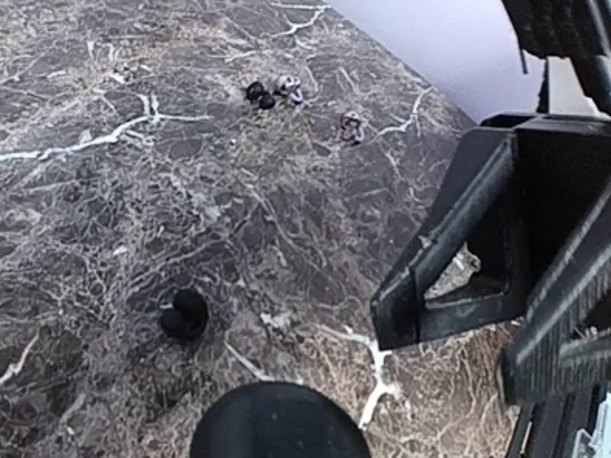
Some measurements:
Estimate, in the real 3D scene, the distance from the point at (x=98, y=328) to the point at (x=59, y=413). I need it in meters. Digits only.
0.048
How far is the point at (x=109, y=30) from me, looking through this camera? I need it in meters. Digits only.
0.403
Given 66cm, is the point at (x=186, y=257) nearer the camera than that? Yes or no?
Yes.
